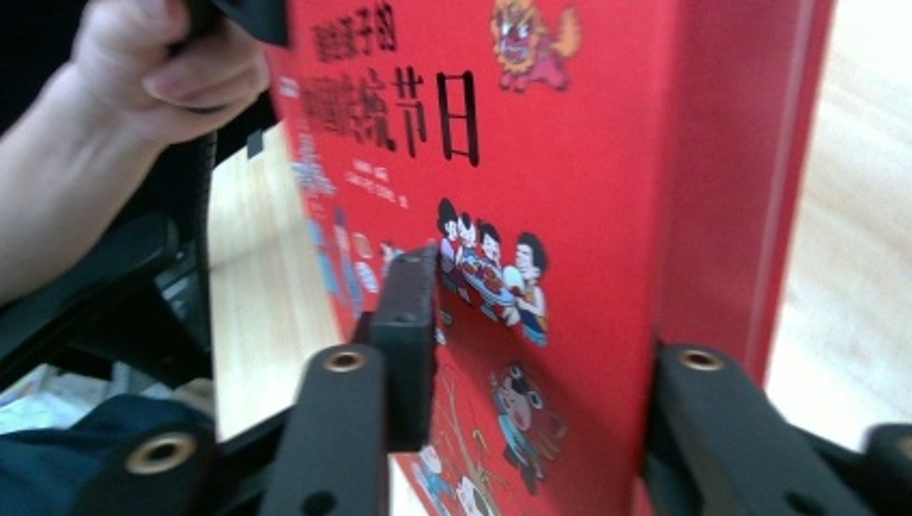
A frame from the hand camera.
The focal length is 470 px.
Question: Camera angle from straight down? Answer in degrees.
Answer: Approx. 41 deg

